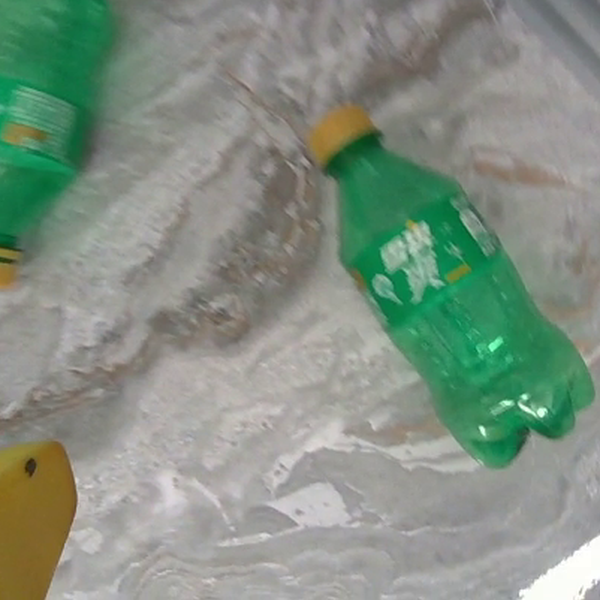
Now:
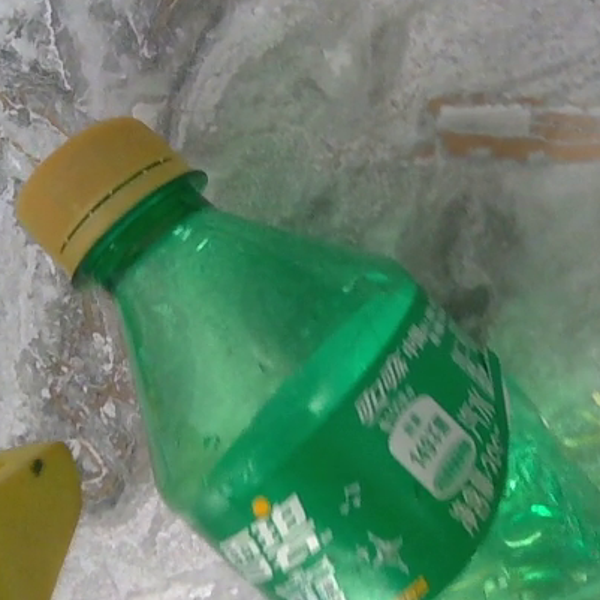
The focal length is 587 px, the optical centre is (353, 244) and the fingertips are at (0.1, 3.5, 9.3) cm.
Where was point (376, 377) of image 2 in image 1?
[455, 196]
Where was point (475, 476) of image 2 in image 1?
[489, 244]
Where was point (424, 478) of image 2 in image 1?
[471, 232]
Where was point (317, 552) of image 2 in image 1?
[428, 246]
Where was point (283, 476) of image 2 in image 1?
[420, 214]
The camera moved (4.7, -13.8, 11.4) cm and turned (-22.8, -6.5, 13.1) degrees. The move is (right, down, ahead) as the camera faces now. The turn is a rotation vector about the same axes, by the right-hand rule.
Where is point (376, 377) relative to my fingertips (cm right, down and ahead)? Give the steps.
Same point in image 1: (455, 196)
Lens distortion: small
Corrected for the turn = (455, 196) rotated by (22.8, 6.5, -13.1) degrees = (499, -100)
Parallax in y = -100 - 377 = -477 px
Pixels from centre = -100 - 244 = -344 px
Depth = (focal length * move down - pixels from centre * move ahead) / parallax = (587 * (-13.8) - (-344) * 11.4) / (-477) = (-8100.6 - (-3921.6)) / (-477) = -4179 / (-477) = 8.8 cm
Right of the camera = (x - centre x) * depth / focal length = (376 - 353) * 8.8 / 587 = 0.3 cm
Down from the camera = (y - centre y) * depth / focal length = (377 - 244) * 8.8 / 587 = 2.0 cm
From the fingertips = (right, down, depth) - fingertips = (0.3, 2.0, 8.8) - (0.1, 3.5, 9.3) = (0.2, -1.5, -0.5) cm
Is that point where the fingertips would close? maybe
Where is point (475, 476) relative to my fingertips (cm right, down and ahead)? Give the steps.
Same point in image 1: (489, 244)
Lens distortion: small
Corrected for the turn = (489, 244) rotated by (22.8, 6.5, -13.1) degrees = (546, -51)
Parallax in y = -51 - 476 = -527 px
Pixels from centre = -51 - 244 = -295 px
Depth = (focal length * move down - pixels from centre * move ahead) / parallax = (587 * (-13.8) - (-295) * 11.4) / (-527) = (-8100.6 - (-3363)) / (-527) = -4737.6 / (-527) = 9.0 cm
Right of the camera = (x - centre x) * depth / focal length = (475 - 353) * 9.0 / 587 = 1.9 cm
Down from the camera = (y - centre y) * depth / focal length = (476 - 244) * 9.0 / 587 = 3.6 cm
From the fingertips = (right, down, depth) - fingertips = (1.9, 3.6, 9.0) - (0.1, 3.5, 9.3) = (1.8, 0.1, -0.3) cm
Is that point where the fingertips would close? yes
